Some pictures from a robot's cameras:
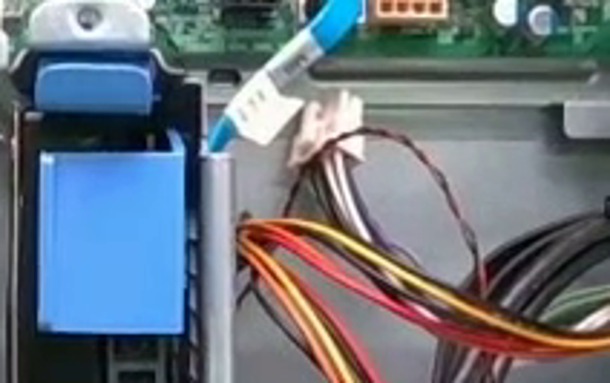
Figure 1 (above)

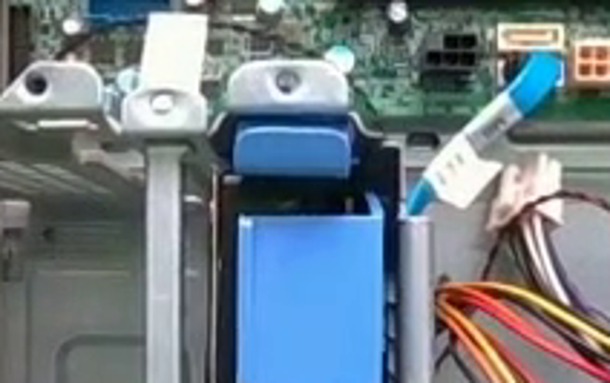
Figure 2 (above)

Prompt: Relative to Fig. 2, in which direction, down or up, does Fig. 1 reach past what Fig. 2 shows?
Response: down

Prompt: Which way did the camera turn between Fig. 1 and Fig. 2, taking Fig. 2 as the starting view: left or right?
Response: right

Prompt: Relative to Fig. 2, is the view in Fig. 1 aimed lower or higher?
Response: lower

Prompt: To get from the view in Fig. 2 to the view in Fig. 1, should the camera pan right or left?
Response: right

